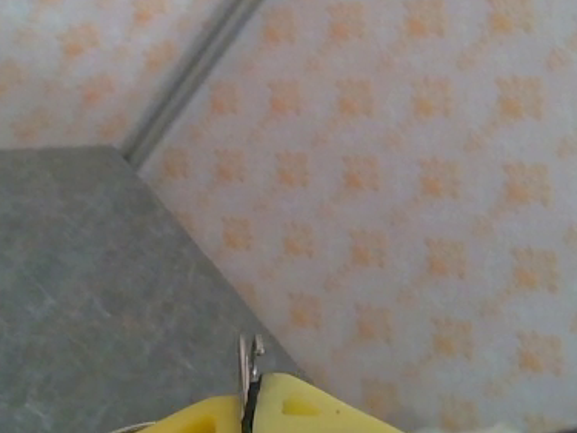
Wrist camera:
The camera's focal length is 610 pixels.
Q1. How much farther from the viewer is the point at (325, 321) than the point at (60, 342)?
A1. From the camera, the point at (325, 321) is more distant than the point at (60, 342) by 25.8 centimeters.

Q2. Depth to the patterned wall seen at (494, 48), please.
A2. From the viewpoint of this photo, the patterned wall seen at (494, 48) is 67.7 centimeters away.

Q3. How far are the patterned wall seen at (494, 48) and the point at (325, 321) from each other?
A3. The segment joining the patterned wall seen at (494, 48) and the point at (325, 321) has a length of 39.0 centimeters.

